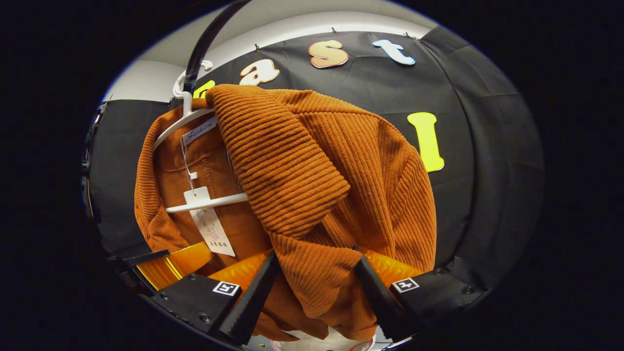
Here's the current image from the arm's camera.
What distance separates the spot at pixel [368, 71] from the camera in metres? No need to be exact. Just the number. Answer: 0.54
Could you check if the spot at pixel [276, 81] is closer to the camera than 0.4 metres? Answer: No.
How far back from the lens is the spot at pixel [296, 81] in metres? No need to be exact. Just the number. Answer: 0.59
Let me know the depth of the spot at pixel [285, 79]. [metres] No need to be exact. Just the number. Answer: 0.60
